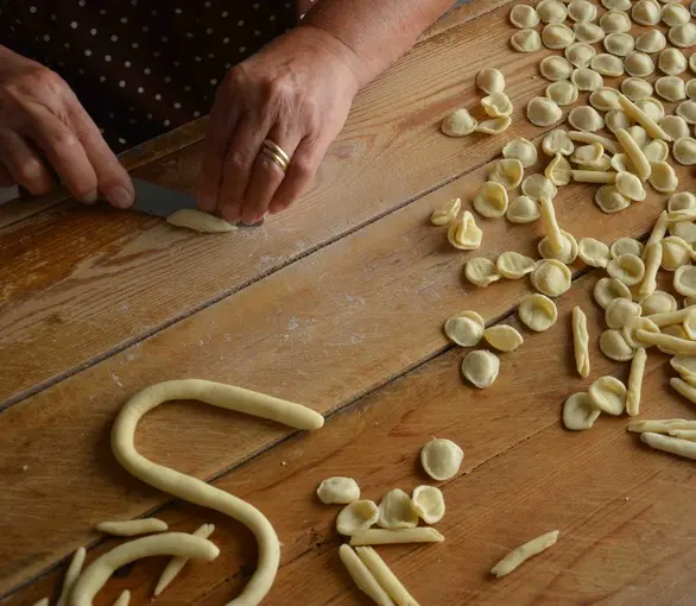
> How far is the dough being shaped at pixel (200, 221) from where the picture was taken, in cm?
93.2
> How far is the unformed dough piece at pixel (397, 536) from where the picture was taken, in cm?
82.4
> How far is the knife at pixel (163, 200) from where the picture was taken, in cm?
94.0
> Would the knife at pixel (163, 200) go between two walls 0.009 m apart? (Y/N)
N
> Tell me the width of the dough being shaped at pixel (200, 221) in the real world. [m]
0.014
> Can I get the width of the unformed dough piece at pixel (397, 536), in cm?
0.8
